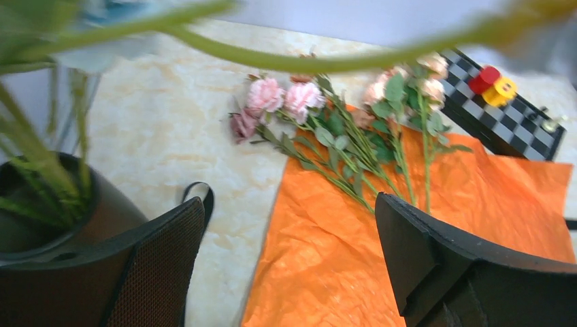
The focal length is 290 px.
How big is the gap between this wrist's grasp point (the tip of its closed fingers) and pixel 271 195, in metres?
0.296

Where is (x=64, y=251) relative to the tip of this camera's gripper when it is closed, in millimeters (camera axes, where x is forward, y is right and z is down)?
(24, -136, 33)

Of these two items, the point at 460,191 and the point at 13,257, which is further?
the point at 460,191

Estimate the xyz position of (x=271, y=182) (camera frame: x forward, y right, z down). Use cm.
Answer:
(45.3, -3.3, 2.9)

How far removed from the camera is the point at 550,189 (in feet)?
1.791

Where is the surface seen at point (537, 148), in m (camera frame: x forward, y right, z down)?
(0.573, 0.481, -0.029)

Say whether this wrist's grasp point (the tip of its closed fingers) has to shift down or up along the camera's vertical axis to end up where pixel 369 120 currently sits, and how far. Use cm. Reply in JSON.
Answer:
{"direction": "up", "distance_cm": 9.5}

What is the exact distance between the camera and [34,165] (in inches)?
6.40

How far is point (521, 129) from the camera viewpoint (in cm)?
58.9

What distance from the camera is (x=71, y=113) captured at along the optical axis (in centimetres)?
43.3

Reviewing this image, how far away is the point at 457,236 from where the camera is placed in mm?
93

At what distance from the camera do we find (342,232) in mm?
439

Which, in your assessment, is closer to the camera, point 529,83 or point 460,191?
point 460,191

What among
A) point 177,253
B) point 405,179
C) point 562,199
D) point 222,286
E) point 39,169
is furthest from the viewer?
point 562,199

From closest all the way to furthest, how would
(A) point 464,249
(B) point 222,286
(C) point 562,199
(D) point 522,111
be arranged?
(A) point 464,249 < (B) point 222,286 < (C) point 562,199 < (D) point 522,111

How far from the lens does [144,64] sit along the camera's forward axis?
0.505 metres

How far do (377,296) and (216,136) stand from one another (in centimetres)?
33.4

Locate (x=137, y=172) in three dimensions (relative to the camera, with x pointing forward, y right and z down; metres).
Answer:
(0.414, -0.220, 0.013)

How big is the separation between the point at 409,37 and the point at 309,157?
0.407m

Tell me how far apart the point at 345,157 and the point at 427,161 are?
15.1 cm

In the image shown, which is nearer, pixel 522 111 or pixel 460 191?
pixel 460 191

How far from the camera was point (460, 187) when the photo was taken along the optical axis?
0.507m

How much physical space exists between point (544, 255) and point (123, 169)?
69.2 centimetres

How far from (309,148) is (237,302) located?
250mm

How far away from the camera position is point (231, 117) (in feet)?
1.591

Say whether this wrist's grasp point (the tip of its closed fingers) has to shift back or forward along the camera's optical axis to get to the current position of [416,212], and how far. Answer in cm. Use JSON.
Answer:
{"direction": "back", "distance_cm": 3.1}

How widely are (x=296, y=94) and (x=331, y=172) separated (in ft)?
0.441
